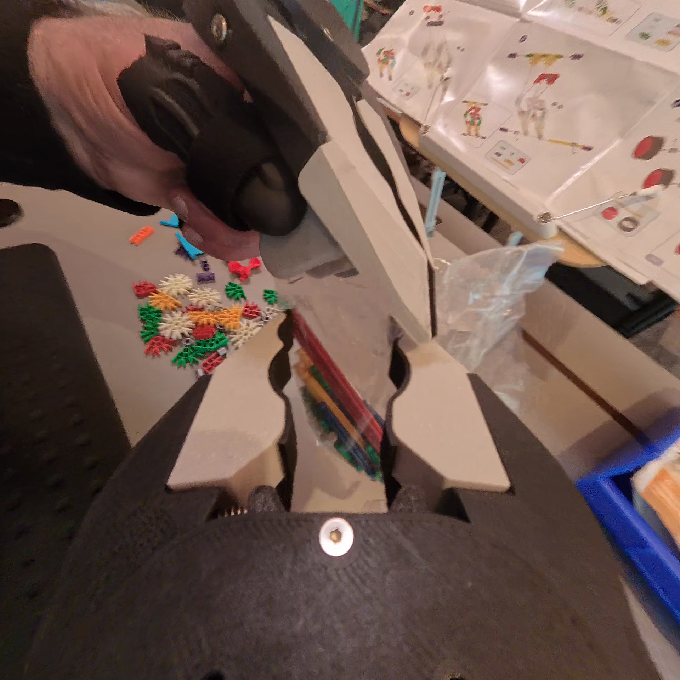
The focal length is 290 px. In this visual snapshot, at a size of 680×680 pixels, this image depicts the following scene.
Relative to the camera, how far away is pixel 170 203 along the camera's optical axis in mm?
139

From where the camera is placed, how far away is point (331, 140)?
3.06 inches

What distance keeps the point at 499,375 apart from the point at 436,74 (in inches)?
16.35

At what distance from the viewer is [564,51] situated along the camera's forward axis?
0.311 meters

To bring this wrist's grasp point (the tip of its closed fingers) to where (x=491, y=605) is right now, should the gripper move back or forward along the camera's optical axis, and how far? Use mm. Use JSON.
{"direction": "back", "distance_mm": 110}

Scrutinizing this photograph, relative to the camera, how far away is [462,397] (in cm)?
8.3

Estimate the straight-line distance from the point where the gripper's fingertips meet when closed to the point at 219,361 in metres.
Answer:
0.226

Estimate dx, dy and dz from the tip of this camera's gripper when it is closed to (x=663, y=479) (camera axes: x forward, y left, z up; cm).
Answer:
(11.6, -30.4, -14.6)

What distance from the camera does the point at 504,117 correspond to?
0.337m

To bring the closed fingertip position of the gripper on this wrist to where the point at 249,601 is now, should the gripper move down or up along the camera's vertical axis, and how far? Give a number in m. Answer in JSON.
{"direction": "down", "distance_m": 0.054}

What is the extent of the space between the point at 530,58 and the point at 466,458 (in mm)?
478

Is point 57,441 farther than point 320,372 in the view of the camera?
Yes

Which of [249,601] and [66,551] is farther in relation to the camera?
[66,551]

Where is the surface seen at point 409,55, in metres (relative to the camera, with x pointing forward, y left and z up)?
(0.405, -0.099, 0.404)

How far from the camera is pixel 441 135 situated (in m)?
0.354

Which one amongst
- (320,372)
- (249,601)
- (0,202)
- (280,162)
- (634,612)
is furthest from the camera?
(0,202)

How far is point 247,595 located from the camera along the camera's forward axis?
43 millimetres

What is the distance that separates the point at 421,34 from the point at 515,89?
0.175m

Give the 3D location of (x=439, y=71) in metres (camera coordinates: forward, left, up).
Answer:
(0.381, -0.133, 0.359)

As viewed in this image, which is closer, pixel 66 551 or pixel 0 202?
pixel 66 551

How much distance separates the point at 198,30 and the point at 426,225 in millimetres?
476

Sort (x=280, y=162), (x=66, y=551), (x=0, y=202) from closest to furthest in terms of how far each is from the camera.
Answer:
1. (x=280, y=162)
2. (x=66, y=551)
3. (x=0, y=202)

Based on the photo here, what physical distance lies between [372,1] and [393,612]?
6.105 metres

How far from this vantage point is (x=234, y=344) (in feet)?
1.132

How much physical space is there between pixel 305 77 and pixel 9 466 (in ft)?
1.126

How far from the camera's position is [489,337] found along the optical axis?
1.405ft

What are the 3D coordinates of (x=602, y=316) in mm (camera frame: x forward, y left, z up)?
(1237, -1138, 104)
